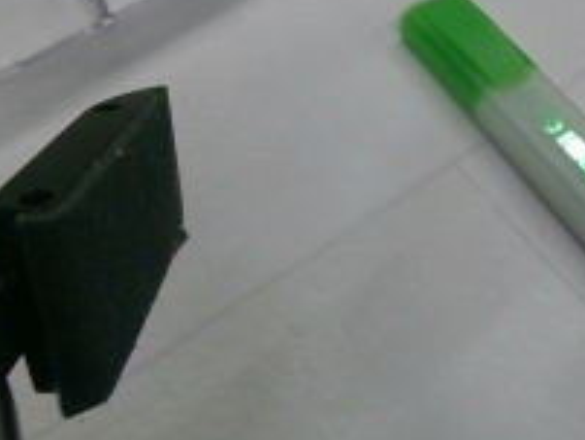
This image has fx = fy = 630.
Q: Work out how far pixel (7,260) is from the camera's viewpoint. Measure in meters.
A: Its depth is about 0.080m.
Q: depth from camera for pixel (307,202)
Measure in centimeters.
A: It's 17.5cm away.
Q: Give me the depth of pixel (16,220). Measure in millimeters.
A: The depth is 77mm.
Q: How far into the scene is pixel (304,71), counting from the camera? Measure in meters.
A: Somewhere near 0.196m.
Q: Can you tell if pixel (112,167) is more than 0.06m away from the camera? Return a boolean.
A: True
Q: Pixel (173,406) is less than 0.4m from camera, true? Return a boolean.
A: True
